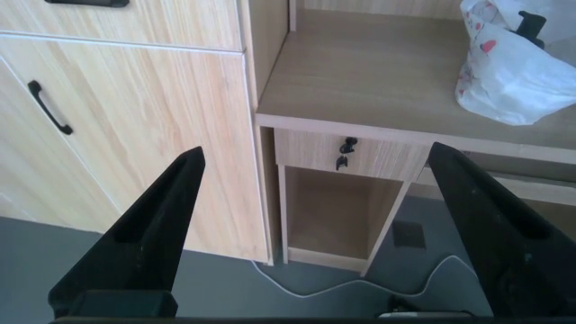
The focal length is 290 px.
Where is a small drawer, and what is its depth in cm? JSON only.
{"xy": [381, 158], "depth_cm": 56.1}
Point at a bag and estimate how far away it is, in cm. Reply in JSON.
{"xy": [517, 82], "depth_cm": 45.0}
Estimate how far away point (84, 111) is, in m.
0.563
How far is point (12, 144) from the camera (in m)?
0.685
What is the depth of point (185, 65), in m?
0.457
